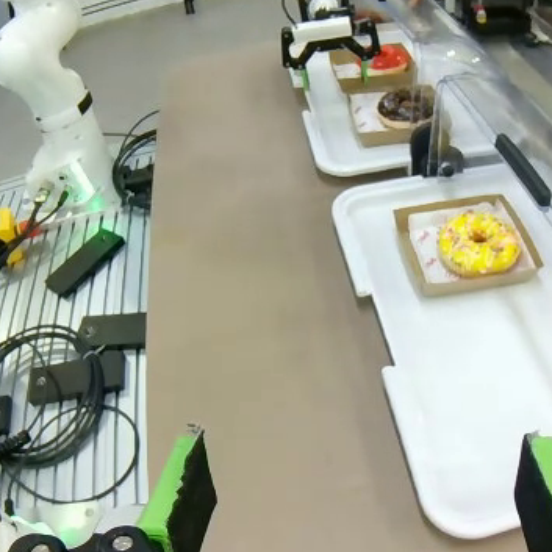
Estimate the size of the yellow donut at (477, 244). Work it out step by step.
True size ≈ 9.2 cm
Opposite edges: (438, 243), (518, 243)
Size in pixels = 518 - 438 = 80 px
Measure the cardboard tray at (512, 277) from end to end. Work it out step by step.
True size ≈ 14.9 cm
Opposite edges: (404, 255), (528, 234)
Size in pixels = √((528 - 404)² + (255 - 234)²) = 126 px
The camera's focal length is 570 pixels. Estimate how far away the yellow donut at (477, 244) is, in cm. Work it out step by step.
Depth = focal length × true size / size in pixels = 570 × 9.2 / 80 = 65.5 cm
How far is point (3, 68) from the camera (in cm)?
74.9
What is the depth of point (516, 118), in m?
0.505
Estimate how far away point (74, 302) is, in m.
0.863
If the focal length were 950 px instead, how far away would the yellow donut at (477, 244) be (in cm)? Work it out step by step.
Depth = focal length × true size / size in pixels = 950 × 9.2 / 80 = 109.2 cm
